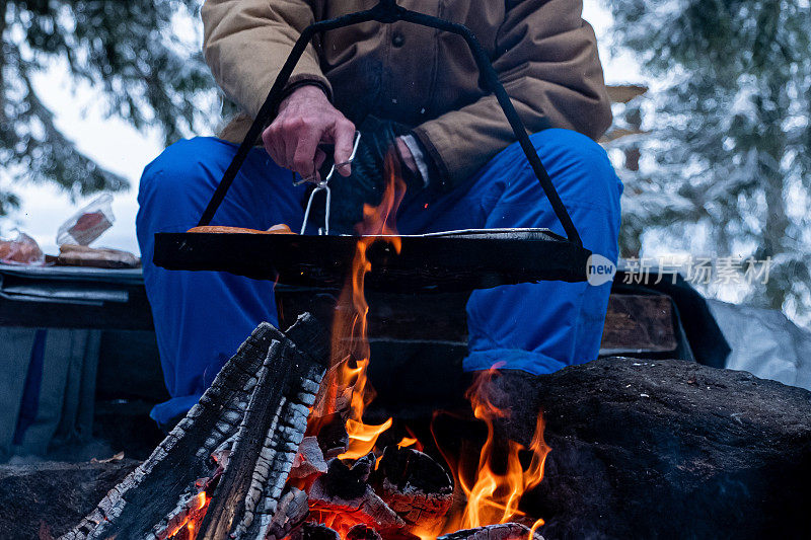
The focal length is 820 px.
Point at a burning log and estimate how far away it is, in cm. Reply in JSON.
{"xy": [352, 496], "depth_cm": 95.0}
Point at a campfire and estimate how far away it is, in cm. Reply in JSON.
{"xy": [317, 447], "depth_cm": 95.1}
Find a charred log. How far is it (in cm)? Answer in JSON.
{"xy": [267, 440], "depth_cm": 89.1}
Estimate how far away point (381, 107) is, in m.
1.357
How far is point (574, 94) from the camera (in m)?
1.284
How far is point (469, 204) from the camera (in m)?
1.265
